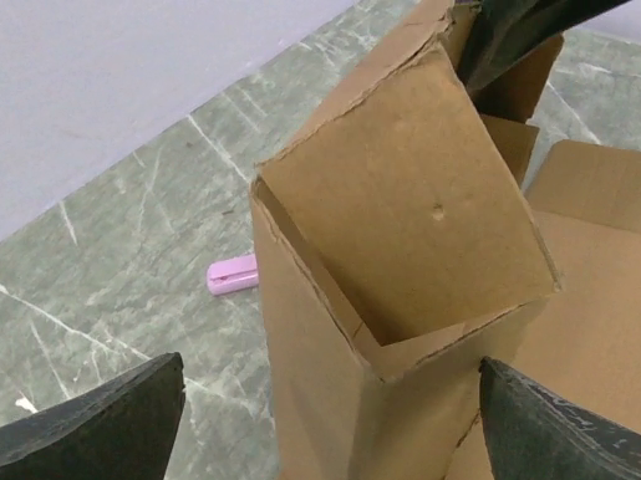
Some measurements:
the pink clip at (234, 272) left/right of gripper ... left
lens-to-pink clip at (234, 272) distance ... 38.2 centimetres
